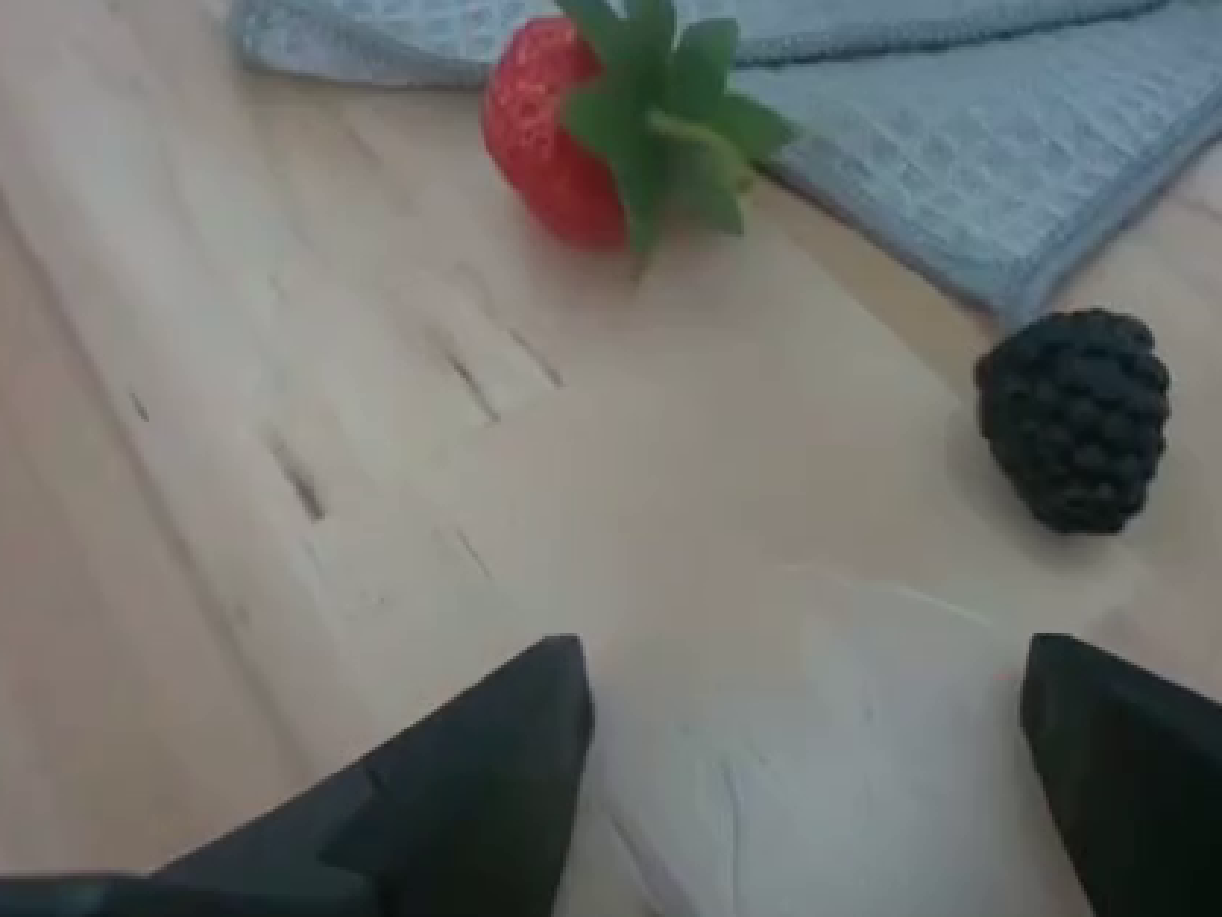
Query: Please state whether the dark berry is down or up from the strawberry at pixel column 602, row 118 in the image frame. Return JSON.
Result: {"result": "down"}
Query: Is the dark berry narrow enough for fingers limited to a 2 inches opening? Return JSON.
Result: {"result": true}
Query: Left or right: which way does the dark berry travel to reach the strawberry at pixel column 602, row 118 in this shot? Return JSON.
Result: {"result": "left"}
